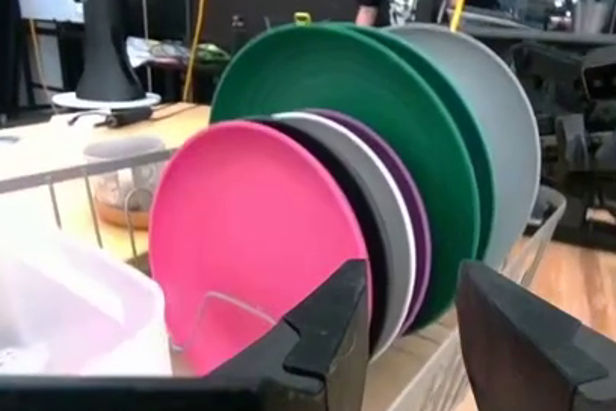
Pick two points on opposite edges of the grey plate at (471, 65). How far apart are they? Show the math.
True span: about 18.6 cm
Edge pixels: (443, 27), (525, 226)
Apparent span = sqrt((525 - 443)^2 + (226 - 27)^2) = 215 px
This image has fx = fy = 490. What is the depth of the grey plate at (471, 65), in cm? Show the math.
Depth = focal length * true span / apparent span = 490 * 18.6 / 215 = 42.4 cm
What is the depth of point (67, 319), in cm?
23.2
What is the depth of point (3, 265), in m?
0.256
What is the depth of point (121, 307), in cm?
20.0
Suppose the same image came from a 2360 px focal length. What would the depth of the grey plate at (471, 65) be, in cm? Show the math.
Depth = focal length * true span / apparent span = 2360 * 18.6 / 215 = 204.2 cm
